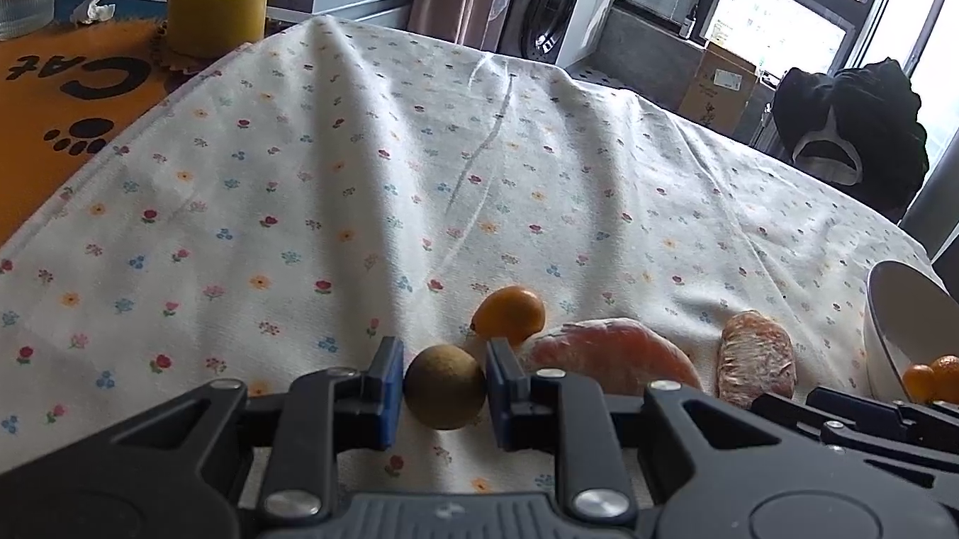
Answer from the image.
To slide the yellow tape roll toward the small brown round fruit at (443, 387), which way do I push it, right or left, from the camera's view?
right
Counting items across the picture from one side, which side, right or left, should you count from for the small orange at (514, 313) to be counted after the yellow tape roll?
left
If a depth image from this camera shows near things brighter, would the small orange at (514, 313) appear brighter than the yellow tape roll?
yes
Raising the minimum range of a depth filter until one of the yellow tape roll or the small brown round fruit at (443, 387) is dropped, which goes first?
the small brown round fruit
